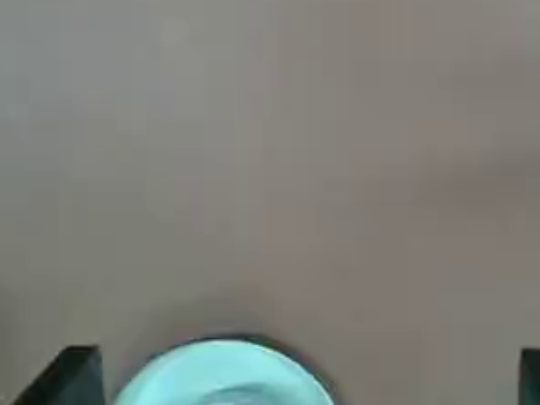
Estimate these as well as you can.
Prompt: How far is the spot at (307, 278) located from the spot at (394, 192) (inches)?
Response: Roughly 3.8 inches.

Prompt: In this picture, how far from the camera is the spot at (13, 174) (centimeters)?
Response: Maybe 57.0 centimeters.

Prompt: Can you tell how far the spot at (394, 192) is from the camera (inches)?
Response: Roughly 21.4 inches.

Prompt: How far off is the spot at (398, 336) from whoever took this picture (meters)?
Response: 0.567 meters.

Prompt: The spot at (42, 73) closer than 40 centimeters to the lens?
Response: nope

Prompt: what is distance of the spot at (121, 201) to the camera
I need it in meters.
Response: Its depth is about 0.566 meters.

